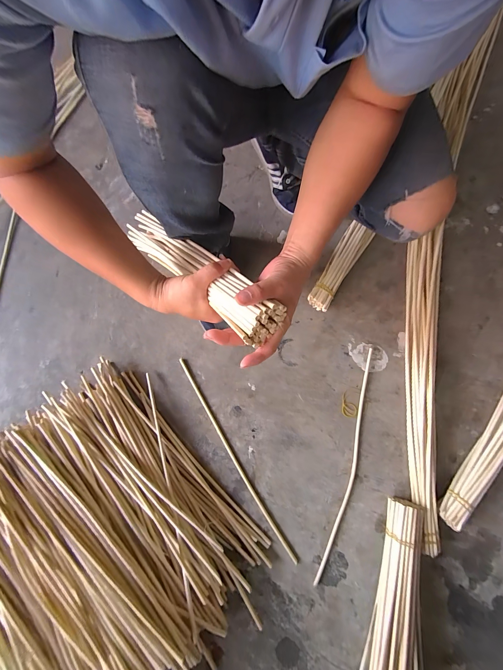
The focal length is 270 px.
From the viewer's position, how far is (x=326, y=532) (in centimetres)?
50.8

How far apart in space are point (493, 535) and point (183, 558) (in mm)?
560

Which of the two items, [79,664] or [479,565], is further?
[479,565]

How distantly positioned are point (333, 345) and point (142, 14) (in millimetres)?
545

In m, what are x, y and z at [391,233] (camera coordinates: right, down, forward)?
(0.238, -0.172, 0.462)

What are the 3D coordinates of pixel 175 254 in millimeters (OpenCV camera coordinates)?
(-131, -138, 467)

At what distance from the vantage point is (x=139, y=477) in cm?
50.3

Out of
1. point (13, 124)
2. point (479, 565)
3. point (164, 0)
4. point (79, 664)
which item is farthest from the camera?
point (479, 565)

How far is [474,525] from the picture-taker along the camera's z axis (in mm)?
503

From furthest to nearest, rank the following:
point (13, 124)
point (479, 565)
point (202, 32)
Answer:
point (479, 565)
point (13, 124)
point (202, 32)

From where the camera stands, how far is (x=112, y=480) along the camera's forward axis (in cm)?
49.4

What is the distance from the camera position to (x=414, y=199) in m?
0.410

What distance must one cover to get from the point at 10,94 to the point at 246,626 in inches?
30.27

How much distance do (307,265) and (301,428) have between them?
0.351m

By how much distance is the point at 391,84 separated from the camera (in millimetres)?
261

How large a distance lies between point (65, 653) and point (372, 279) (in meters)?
0.850

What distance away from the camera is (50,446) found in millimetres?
502

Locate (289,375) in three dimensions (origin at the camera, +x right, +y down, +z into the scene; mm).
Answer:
(83, 87, 588)

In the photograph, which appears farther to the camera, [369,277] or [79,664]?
[369,277]

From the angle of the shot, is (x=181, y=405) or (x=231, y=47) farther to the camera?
(x=181, y=405)

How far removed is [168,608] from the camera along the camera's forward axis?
0.428 meters

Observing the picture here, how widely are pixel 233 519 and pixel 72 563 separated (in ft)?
0.861

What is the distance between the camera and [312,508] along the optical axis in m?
0.520
